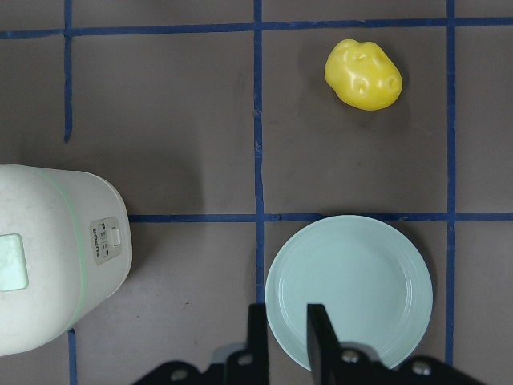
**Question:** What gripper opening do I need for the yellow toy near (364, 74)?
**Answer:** The width across the yellow toy near (364, 74) works out to 0.094 m.

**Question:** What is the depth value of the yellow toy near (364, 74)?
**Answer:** The estimated depth of the yellow toy near (364, 74) from the camera is 0.419 m.

